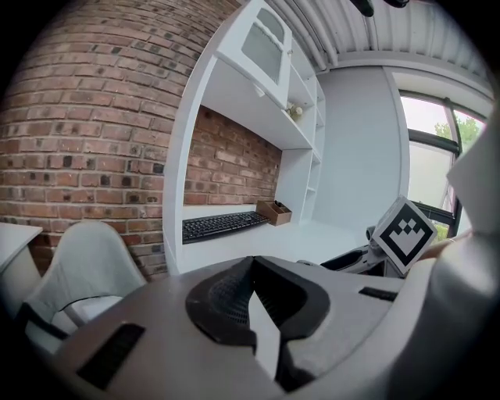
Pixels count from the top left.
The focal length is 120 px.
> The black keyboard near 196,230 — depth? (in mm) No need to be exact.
385 millimetres
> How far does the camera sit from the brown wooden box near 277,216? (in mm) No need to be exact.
638 millimetres
